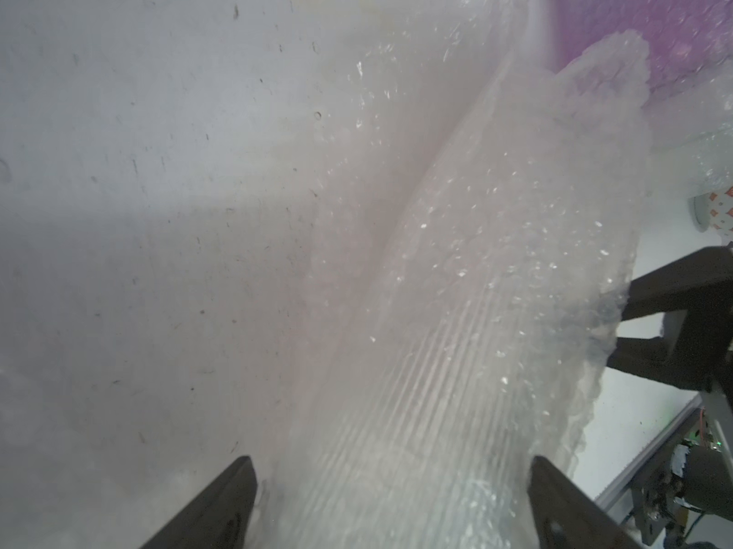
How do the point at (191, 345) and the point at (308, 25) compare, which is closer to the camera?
The point at (191, 345)
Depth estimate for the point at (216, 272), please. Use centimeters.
12.6 centimeters
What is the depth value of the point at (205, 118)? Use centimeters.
12.3 centimeters
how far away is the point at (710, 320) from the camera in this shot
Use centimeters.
13.8 centimeters
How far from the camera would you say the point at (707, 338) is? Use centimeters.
14.3 centimeters
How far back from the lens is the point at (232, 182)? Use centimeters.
12.8 centimeters
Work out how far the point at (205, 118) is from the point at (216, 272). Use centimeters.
5.8 centimeters
